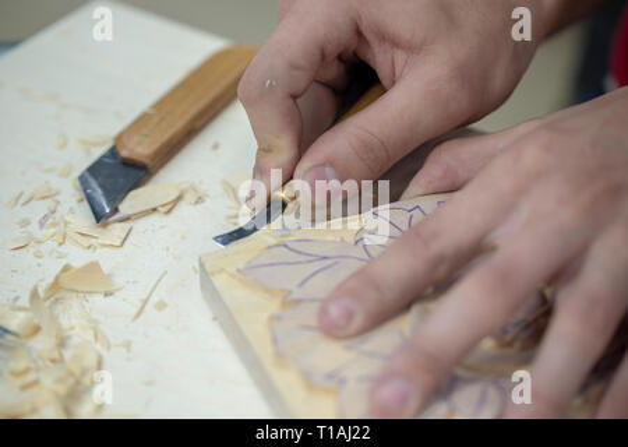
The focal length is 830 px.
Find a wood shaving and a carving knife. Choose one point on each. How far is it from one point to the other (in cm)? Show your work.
Wood shaving: pixel (102, 232), depth ~ 35.4 cm
Carving knife: pixel (163, 129), depth ~ 39.0 cm
Gap across the image ~ 5.2 cm
Depth gap = 39.0 - 35.4 = 3.6 cm
Total distance = sqrt(gap across the image**2 + depth gap**2) = sqrt(5.2**2 + 3.6**2) = 6.3 cm
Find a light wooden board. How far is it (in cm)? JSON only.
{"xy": [346, 370], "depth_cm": 28.1}
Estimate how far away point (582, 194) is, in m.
0.286
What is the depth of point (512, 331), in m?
0.293
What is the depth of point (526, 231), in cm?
28.0
